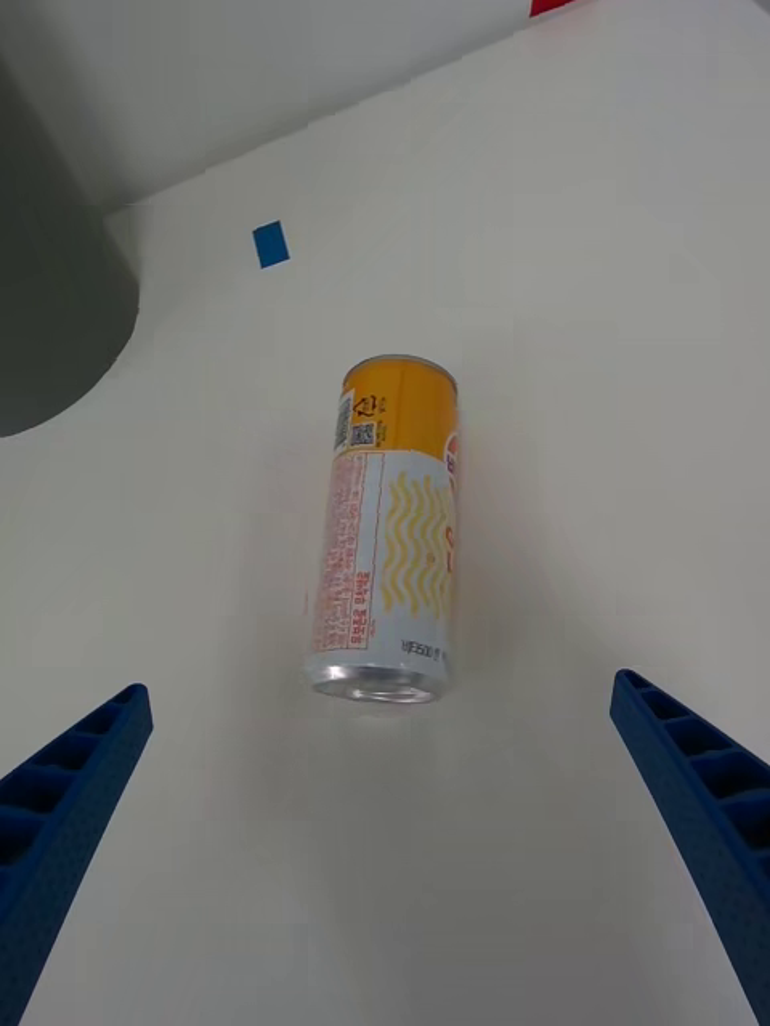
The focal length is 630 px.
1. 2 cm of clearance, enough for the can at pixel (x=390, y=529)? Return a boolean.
False
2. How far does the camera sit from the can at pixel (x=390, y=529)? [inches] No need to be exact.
9 in.
